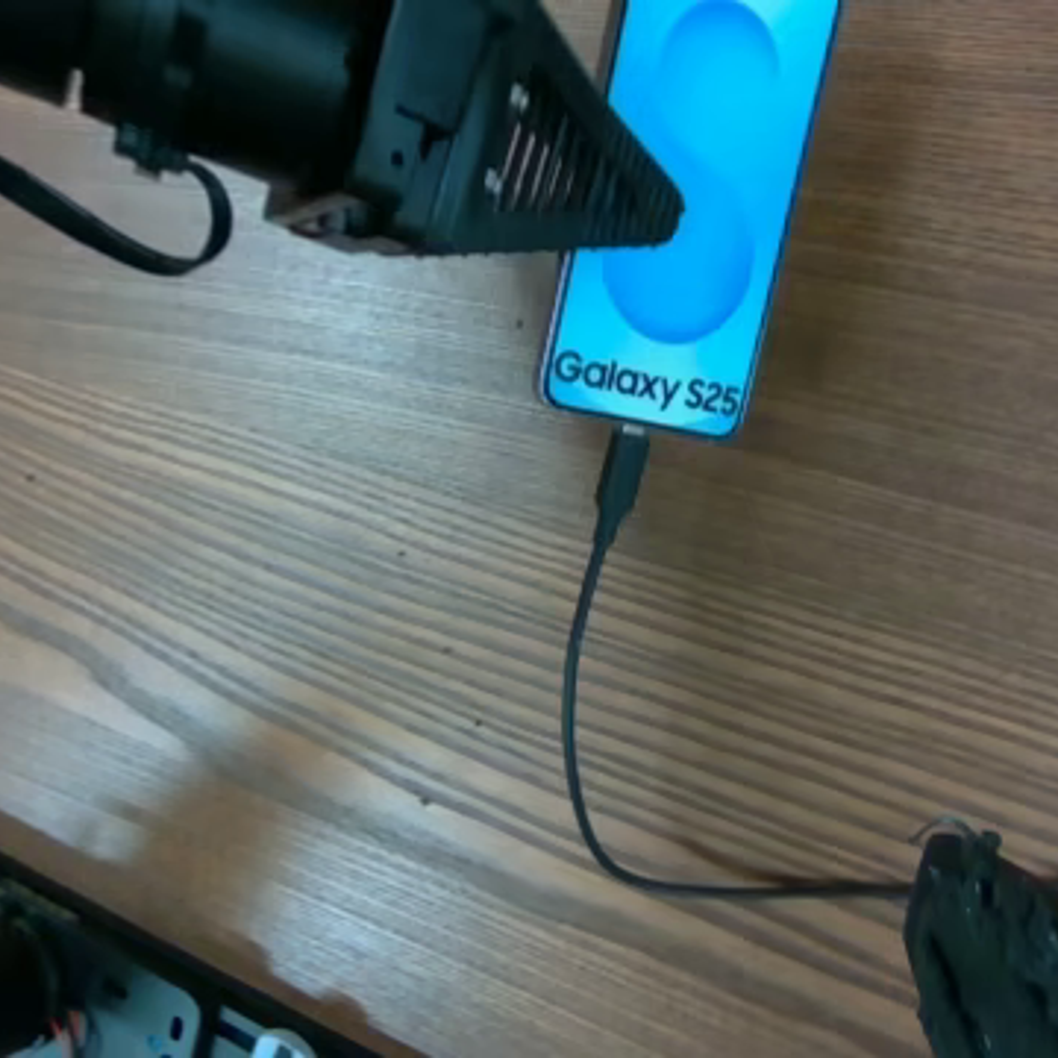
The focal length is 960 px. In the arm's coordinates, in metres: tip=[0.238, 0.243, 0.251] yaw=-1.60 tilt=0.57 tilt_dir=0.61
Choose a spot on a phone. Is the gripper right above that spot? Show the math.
Phone: at (712, 60)
Spot straight below the gripper: (718, 642)
Error right in the image ≈ 0.005 m
Error up in the image ≈ 0.175 m
Image right, in the arm's axes = (cos(yaw), sin(yaw)) = (cos(-1.60), sin(-1.60)) = (-0.029, -1.000)
Image up, in the arm's axes = (-sin(yaw), cos(yaw)) = (1.000, -0.029)
Move = error right × image right + error up × image up = 0.005 × (-0.029, -1.000) + 0.175 × (1.000, -0.029) = (0.175, -0.010) m
New position = tip + move = (0.238, 0.243) + (0.175, -0.010) = (0.413, 0.233) m
Distance to move = √(0.175² + (-0.010)²) = 0.175 m
Lined up (within 0.02 m)? 0.175 ≥ 0.02, so no
